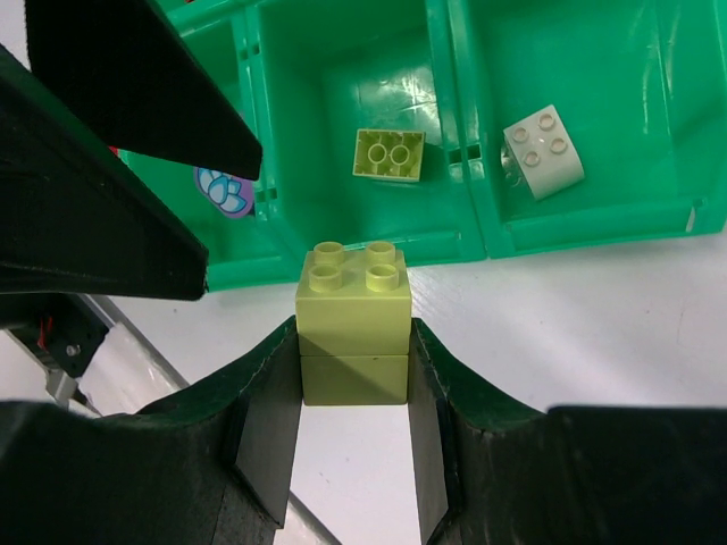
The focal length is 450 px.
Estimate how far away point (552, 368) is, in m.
0.29
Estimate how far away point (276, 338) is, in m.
0.12
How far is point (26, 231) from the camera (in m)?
0.08
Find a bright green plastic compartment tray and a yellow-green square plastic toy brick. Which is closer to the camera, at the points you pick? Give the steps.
Bright green plastic compartment tray: at (311, 70), depth ≈ 32.2 cm
Yellow-green square plastic toy brick: at (354, 292), depth ≈ 12.3 cm
Depths: 12.3 < 32.2
Closer: yellow-green square plastic toy brick
